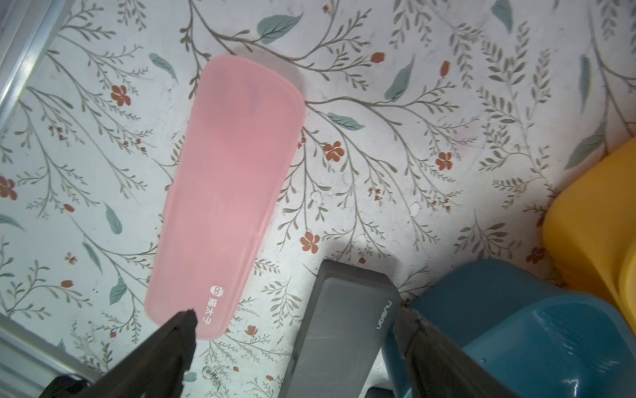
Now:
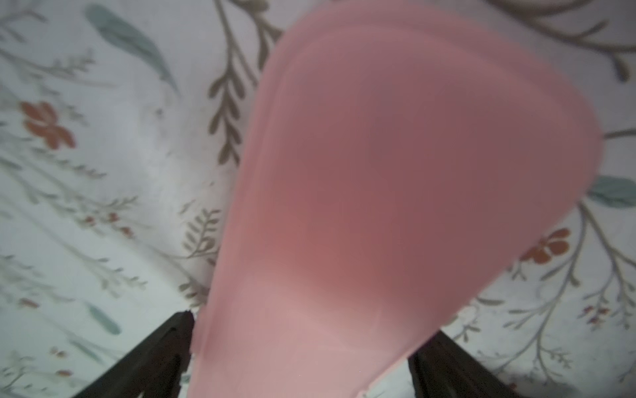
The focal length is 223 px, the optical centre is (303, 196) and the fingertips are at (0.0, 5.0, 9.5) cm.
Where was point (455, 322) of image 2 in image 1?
[313, 205]
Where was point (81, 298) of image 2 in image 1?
[104, 201]
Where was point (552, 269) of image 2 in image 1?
[343, 164]
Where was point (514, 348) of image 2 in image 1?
[349, 224]
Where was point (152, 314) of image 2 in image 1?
[145, 212]
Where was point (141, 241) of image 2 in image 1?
[149, 155]
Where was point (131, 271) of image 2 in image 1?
[139, 177]
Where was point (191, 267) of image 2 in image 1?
[173, 172]
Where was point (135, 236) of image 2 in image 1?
[147, 152]
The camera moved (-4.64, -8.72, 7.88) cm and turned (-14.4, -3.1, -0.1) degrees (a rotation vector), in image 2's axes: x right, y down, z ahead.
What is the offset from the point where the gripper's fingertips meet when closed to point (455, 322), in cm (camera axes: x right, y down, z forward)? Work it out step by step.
In image 1: (313, 205)
Lens distortion: small
Without the rotation = (313, 205) rotated by (14.4, 3.1, 0.1) degrees = (326, 148)
Disparity in y = 148 - 322 = -174 px
Pixels from centre = 148 - 196 = -48 px
Depth = (focal length * move down - pixels from centre * move ahead) / disparity = (223 * (-8.72) - (-48) * 7.88) / (-174) = (-1944.56 - (-378.24)) / (-174) = -1566.32 / (-174) = 9.0 cm
Right of the camera: about 6.2 cm
Down from the camera: about 4.8 cm
From the fingertips = (right, down, depth) - fingertips = (6.2, 4.8, 9.0) - (0.0, 5.0, 9.5) = (6.2, -0.2, -0.5) cm
Would the fingertips close on that exact spot? no
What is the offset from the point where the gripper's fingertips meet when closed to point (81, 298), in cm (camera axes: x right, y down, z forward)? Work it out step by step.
In image 1: (104, 201)
Lens distortion: small
Without the rotation = (104, 201) rotated by (14.4, 3.1, 0.1) degrees = (120, 145)
Disparity in y = 145 - 298 = -153 px
Pixels from centre = 145 - 196 = -51 px
Depth = (focal length * move down - pixels from centre * move ahead) / disparity = (223 * (-8.72) - (-51) * 7.88) / (-153) = (-1944.56 - (-401.88)) / (-153) = -1542.68 / (-153) = 10.1 cm
Right of the camera: about -10.0 cm
Down from the camera: about 4.3 cm
From the fingertips = (right, down, depth) - fingertips = (-10.0, 4.3, 10.1) - (0.0, 5.0, 9.5) = (-10.0, -0.7, 0.6) cm
Would the fingertips close on that exact spot? no
